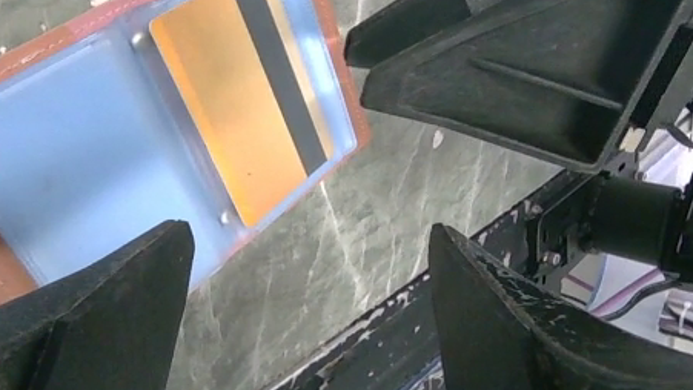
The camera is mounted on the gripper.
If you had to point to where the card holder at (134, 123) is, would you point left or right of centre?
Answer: Left.
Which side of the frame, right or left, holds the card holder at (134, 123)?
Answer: Left.
